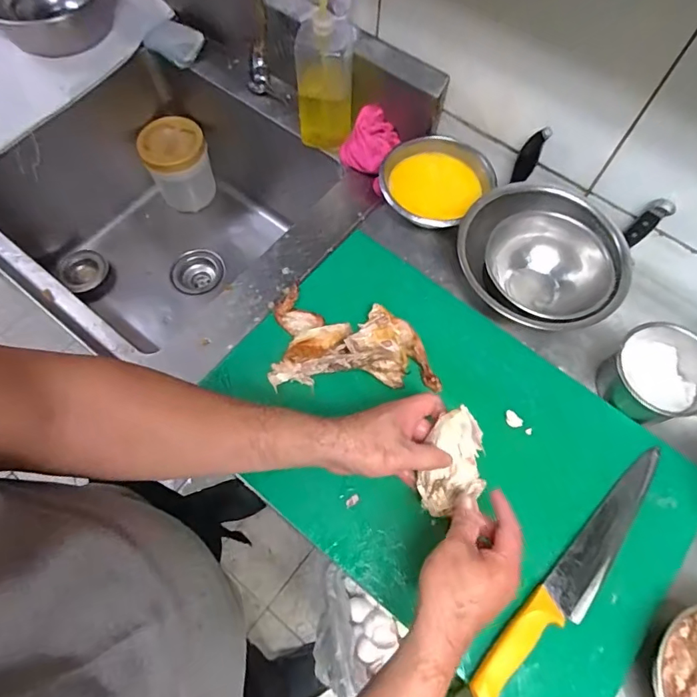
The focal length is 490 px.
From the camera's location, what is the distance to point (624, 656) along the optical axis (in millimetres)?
539

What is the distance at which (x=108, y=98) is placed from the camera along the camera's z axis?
3.384 ft

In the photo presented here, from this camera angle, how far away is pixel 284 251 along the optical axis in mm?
774

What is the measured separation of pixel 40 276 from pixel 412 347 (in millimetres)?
581

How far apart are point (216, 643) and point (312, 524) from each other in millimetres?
248

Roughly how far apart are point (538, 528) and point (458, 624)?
24.1 cm

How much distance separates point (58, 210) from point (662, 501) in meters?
1.200

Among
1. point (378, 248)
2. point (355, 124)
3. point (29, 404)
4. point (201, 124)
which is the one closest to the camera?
point (29, 404)

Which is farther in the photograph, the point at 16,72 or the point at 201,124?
the point at 201,124

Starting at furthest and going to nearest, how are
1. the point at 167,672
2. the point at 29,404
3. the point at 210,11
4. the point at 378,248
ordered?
the point at 210,11
the point at 378,248
the point at 29,404
the point at 167,672

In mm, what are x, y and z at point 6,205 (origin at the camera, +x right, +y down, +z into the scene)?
(-673, -282, 961)

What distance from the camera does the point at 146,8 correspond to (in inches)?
39.14

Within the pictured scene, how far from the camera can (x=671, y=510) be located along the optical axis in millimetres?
595

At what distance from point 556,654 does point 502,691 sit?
0.072m

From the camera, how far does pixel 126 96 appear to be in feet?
3.374

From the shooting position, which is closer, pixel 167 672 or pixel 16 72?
pixel 167 672

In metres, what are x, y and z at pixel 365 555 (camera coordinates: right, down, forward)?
(0.020, 0.242, 0.570)

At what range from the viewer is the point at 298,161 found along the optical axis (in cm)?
120.9

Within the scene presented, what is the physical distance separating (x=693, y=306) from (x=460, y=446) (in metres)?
0.488

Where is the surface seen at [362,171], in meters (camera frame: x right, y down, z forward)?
(0.023, -0.300, 0.827)

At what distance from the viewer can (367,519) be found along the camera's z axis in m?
0.581

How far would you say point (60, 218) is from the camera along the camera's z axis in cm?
105.7

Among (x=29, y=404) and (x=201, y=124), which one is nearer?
(x=29, y=404)
